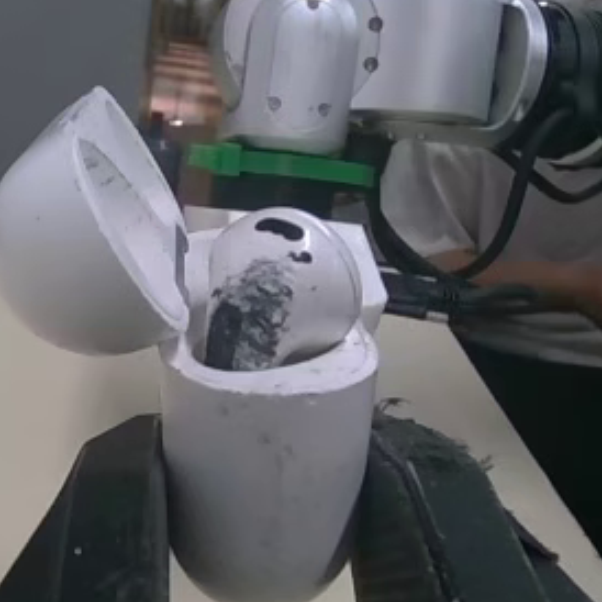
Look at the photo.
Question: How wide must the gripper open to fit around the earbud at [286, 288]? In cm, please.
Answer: 1.4 centimeters

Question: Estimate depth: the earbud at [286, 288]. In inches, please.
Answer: 3.1 inches

